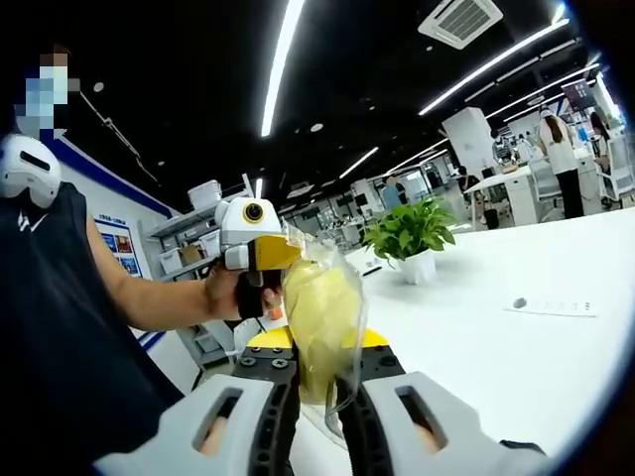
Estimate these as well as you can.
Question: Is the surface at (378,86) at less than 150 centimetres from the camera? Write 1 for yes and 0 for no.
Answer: 0

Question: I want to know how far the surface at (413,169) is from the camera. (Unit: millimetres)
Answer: The surface at (413,169) sits about 4913 millimetres away.

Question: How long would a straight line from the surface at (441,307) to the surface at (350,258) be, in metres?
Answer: Approximately 1.184 metres.

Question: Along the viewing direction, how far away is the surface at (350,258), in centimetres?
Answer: Around 170.1 centimetres.

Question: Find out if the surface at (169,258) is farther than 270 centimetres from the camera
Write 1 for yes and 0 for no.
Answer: 0

